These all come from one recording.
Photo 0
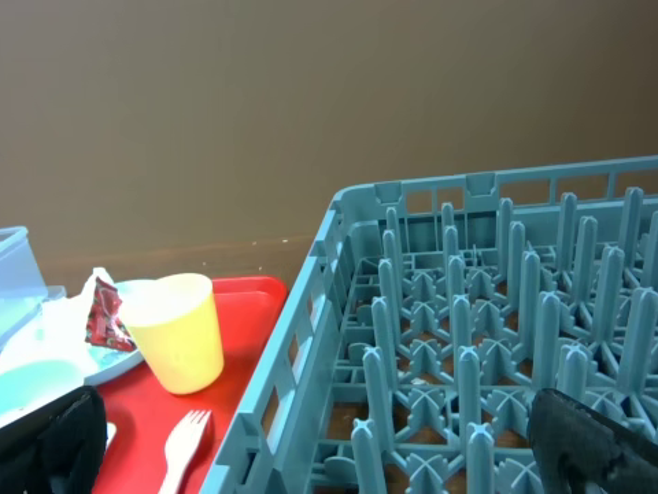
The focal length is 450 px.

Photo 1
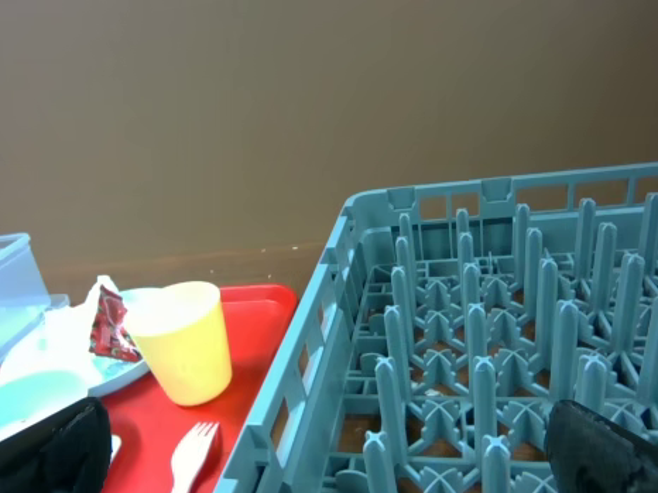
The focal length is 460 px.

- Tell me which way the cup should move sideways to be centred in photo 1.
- right
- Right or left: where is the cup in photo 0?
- left
